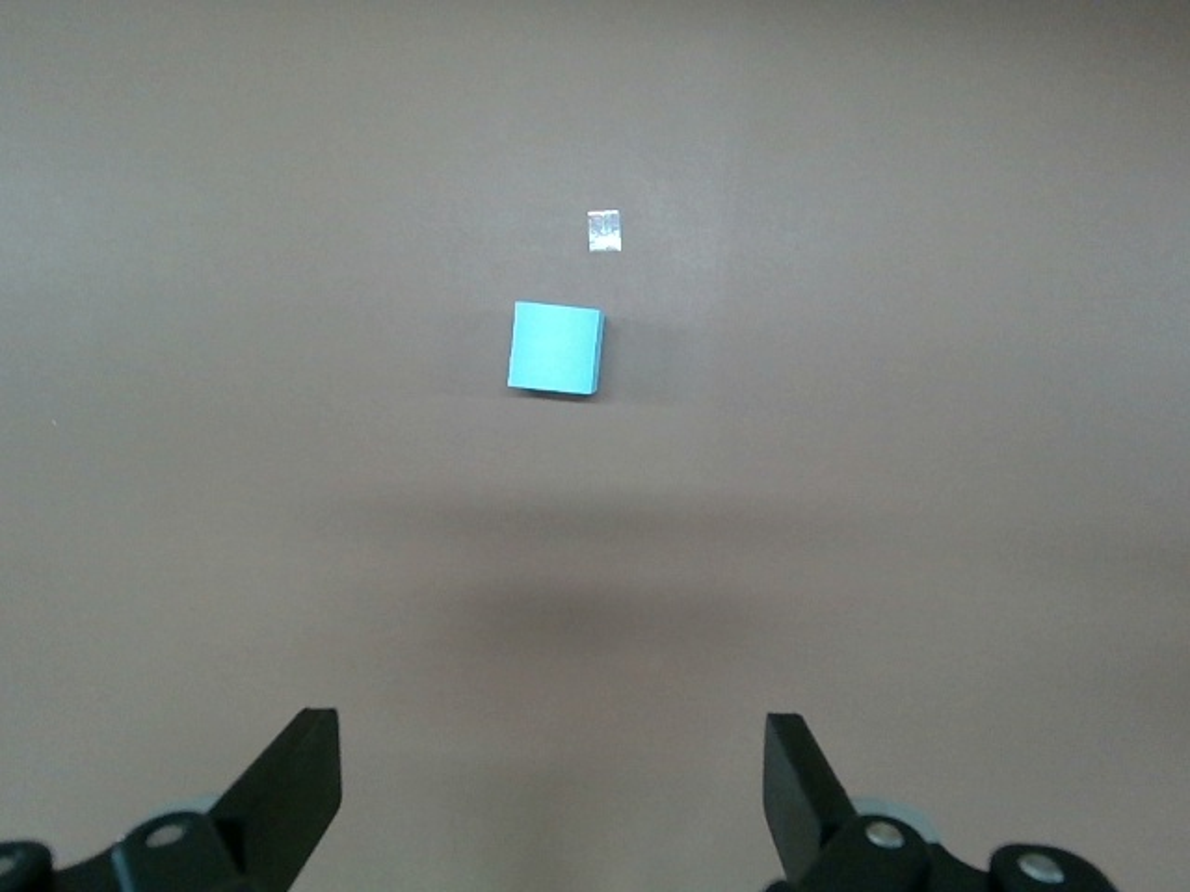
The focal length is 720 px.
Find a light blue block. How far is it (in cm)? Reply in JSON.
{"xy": [555, 339], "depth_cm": 53.7}
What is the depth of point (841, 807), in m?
0.116
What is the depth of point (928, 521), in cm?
58.5
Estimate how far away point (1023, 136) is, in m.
0.537
